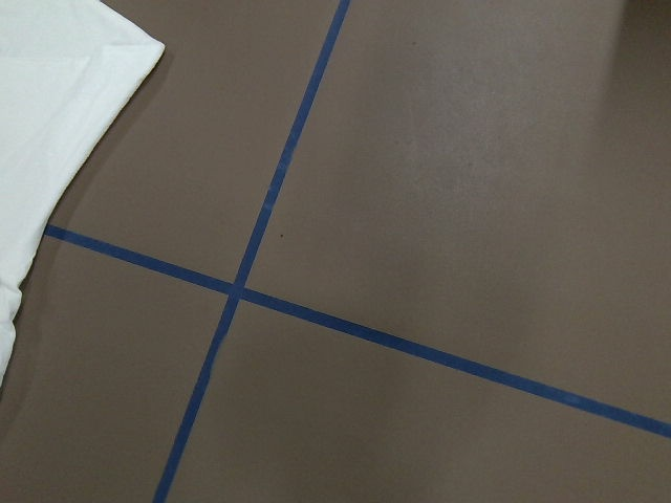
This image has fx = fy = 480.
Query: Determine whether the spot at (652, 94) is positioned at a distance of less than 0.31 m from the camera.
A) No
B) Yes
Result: A)
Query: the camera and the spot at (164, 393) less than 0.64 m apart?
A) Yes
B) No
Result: A)
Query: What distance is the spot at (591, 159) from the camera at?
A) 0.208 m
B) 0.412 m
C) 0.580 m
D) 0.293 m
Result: B)
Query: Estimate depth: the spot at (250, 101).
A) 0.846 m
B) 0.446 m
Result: B)
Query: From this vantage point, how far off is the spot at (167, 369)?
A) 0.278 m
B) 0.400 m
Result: B)
